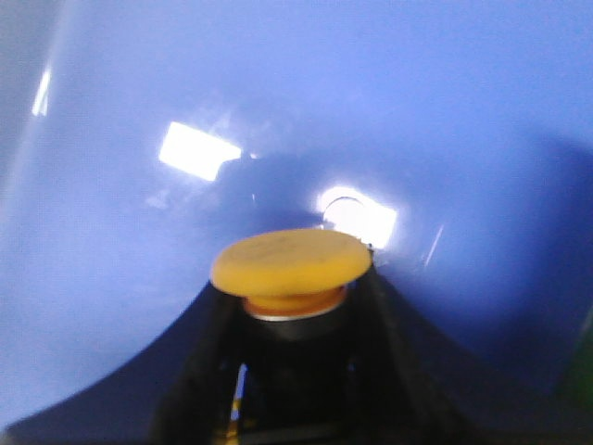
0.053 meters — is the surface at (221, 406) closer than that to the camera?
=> no
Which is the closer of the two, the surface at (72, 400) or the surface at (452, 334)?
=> The surface at (72, 400) is nearer.
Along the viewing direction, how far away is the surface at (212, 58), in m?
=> That's 0.140 meters.
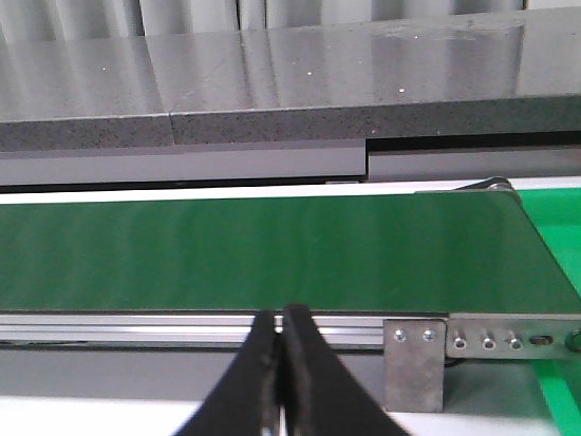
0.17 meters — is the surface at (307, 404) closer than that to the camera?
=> yes
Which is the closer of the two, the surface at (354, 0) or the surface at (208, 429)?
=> The surface at (208, 429) is nearer.
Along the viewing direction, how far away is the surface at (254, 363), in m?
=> That's 0.088 meters.
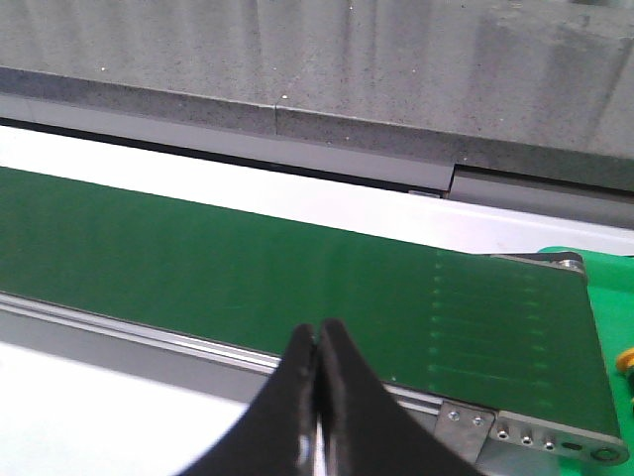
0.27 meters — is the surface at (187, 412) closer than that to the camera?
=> no
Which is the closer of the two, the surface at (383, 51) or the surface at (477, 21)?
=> The surface at (383, 51) is nearer.
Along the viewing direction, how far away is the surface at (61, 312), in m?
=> That's 0.372 meters.
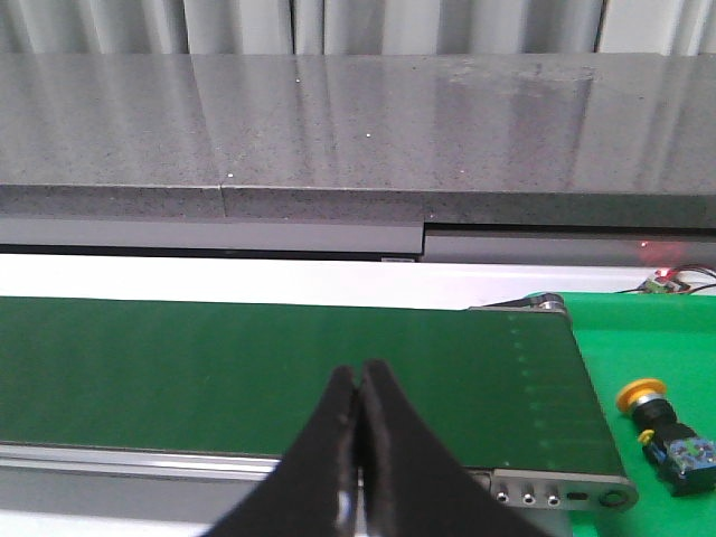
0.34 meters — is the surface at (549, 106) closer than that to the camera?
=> no
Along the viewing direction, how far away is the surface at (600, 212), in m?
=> That's 0.569 meters.
